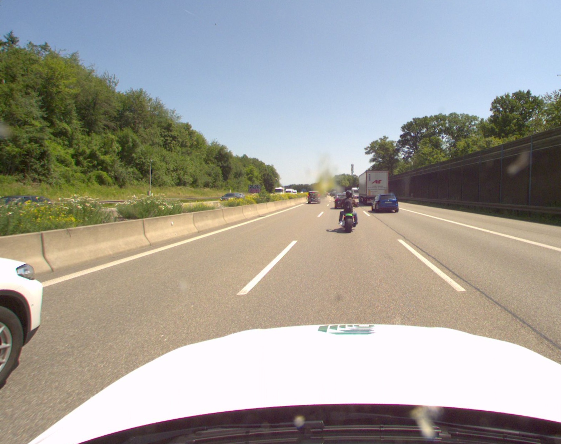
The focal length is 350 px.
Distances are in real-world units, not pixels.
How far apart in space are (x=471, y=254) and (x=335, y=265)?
11.5ft

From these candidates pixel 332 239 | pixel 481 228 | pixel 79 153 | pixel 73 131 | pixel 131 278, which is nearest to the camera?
pixel 131 278

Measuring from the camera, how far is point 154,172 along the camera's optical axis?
63.1 meters

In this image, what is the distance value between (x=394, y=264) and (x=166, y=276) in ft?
14.8

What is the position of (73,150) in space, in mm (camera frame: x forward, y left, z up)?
(55948, 29361, 10512)

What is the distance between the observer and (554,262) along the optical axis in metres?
6.55

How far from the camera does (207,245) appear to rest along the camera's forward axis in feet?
37.0

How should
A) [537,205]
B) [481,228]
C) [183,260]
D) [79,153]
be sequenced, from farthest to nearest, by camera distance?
[79,153]
[537,205]
[481,228]
[183,260]

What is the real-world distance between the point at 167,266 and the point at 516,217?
18.0m

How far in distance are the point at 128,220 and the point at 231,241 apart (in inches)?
146

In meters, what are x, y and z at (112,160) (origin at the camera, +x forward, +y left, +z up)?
(55.29, 23.83, 9.09)

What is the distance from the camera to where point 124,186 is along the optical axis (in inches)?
2197

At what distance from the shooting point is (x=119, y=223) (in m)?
10.4

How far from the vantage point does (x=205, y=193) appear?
263 ft

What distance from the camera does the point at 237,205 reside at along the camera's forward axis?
78.5 feet

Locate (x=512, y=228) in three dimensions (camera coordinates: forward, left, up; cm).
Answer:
(1272, -942, -30)

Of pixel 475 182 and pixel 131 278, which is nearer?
pixel 131 278

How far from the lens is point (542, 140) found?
17.6 metres

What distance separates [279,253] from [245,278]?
260cm

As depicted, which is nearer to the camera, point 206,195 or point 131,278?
point 131,278

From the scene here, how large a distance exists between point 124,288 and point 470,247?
26.5 feet

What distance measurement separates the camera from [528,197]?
19.1 meters

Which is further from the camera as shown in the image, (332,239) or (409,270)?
(332,239)
